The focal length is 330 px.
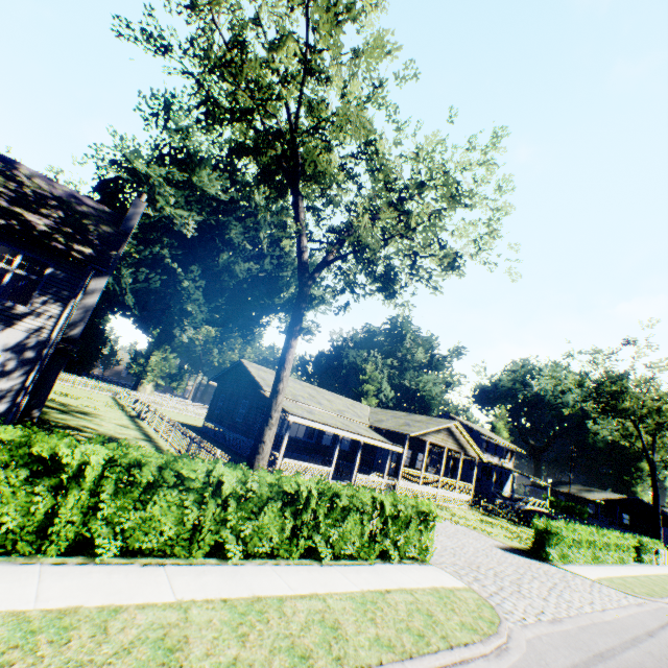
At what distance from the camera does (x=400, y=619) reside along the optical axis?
6.50 m

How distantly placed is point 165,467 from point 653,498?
51.0 metres

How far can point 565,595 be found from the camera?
11430mm

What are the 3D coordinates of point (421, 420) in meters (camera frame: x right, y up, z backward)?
(7.58, -7.49, -29.05)

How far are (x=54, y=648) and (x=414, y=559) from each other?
31.4 ft

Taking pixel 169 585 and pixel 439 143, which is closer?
pixel 169 585

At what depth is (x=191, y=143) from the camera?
1527 inches

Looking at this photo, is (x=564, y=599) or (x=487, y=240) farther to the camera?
(x=487, y=240)

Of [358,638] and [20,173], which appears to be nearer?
[358,638]

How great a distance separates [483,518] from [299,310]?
79.6 feet

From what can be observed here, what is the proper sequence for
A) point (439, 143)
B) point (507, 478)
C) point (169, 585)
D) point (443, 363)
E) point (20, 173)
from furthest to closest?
point (443, 363), point (507, 478), point (20, 173), point (439, 143), point (169, 585)

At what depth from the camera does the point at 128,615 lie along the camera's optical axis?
4508 mm

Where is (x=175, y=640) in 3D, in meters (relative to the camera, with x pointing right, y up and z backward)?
(-2.04, -3.94, -4.30)

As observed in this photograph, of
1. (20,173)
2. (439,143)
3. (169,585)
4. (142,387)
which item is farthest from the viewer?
(142,387)

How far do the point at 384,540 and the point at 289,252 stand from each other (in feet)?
148

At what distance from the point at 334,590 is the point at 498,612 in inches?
178

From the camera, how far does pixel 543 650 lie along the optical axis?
7090mm

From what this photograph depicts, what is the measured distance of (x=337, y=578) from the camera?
296 inches

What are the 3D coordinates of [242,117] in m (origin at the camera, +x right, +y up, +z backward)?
(-3.85, 9.14, -14.09)

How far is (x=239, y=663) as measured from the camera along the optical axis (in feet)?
13.9

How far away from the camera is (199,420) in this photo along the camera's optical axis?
1663 inches

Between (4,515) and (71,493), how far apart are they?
0.79m

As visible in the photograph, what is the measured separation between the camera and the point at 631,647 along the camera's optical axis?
8.66 m
